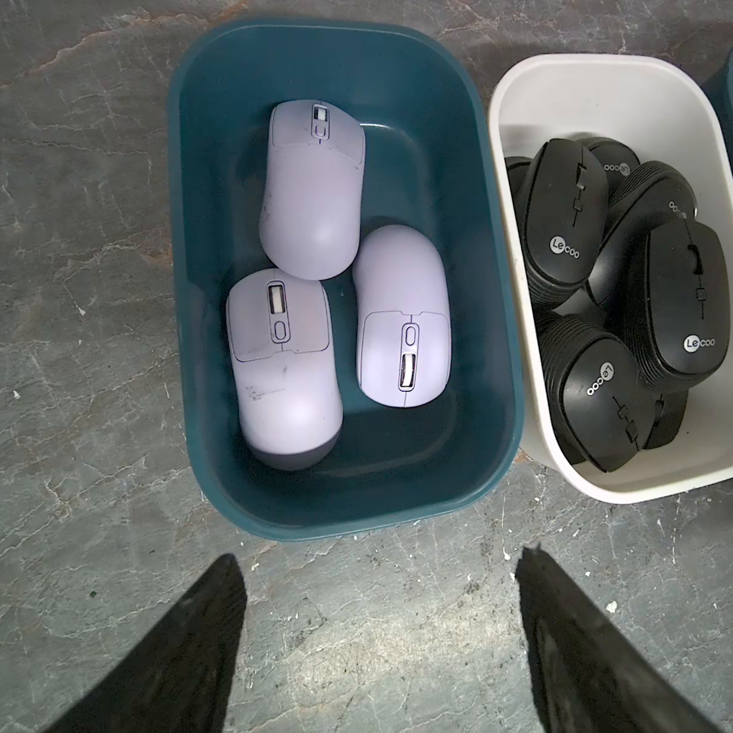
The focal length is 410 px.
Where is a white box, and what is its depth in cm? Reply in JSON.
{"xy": [630, 100], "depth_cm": 28.1}
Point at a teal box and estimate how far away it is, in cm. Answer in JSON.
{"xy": [414, 462], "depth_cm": 25.9}
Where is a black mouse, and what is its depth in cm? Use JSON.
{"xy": [561, 200], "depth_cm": 24.1}
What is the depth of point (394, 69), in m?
0.243
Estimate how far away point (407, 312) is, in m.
0.237
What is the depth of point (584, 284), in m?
0.272
